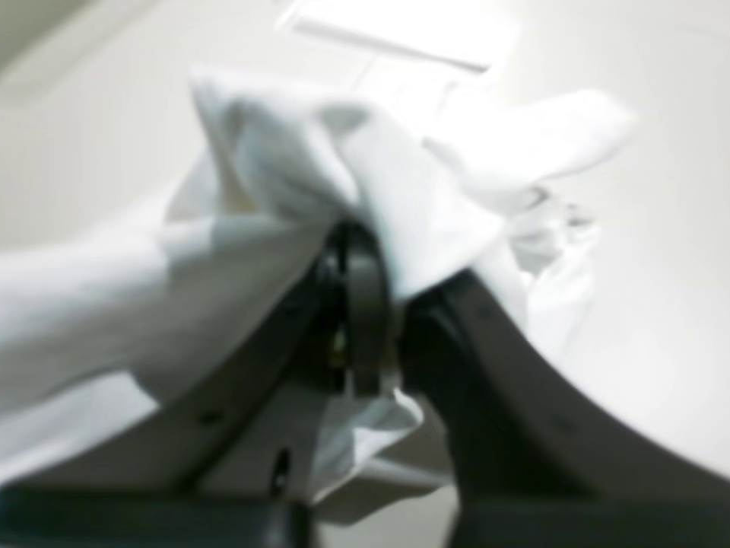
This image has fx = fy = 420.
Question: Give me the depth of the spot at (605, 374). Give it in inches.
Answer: The spot at (605, 374) sits about 9.3 inches away.

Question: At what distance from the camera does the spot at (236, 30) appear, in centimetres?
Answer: Looks like 43.5 centimetres.

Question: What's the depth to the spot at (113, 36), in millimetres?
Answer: Roughly 444 millimetres.

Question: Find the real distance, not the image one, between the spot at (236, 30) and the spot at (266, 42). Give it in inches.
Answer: Approximately 1.6 inches.

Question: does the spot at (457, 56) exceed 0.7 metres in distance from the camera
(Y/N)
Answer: N

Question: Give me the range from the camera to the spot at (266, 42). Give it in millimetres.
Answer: Roughly 422 millimetres.

